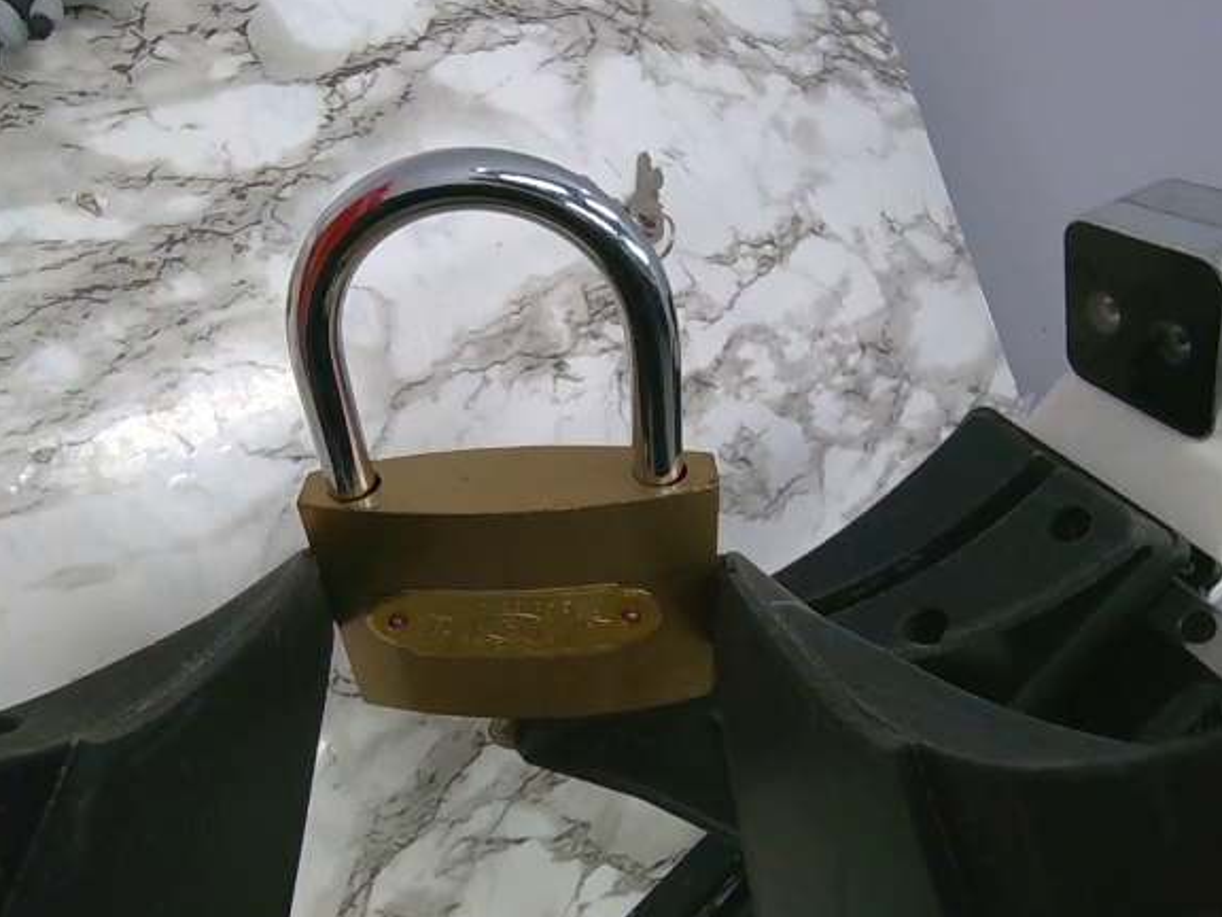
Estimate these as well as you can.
The span of the brass padlock at (514, 582) along its longest direction is 0.09 m.
The breadth of the brass padlock at (514, 582) is about 0.06 m.
In this image, the depth of the brass padlock at (514, 582) is roughly 0.13 m.
